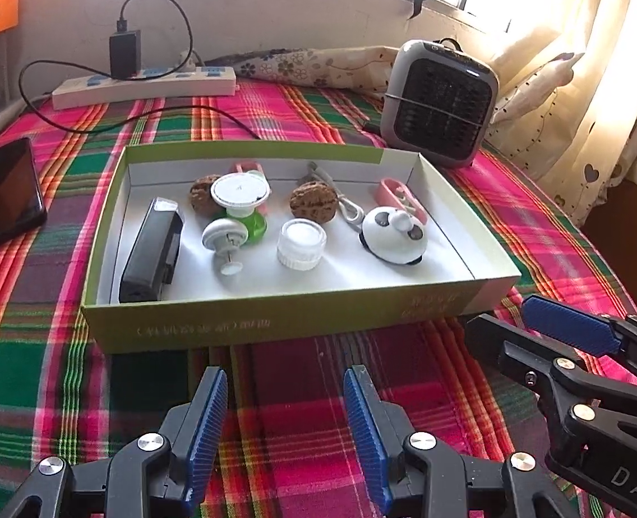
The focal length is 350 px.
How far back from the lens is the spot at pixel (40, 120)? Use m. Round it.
0.31 m
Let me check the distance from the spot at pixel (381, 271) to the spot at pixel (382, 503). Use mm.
162 mm
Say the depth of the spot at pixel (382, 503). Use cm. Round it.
6 cm
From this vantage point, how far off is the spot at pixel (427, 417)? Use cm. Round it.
15 cm
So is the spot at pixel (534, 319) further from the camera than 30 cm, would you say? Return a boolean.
false
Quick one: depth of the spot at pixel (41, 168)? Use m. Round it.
0.23 m
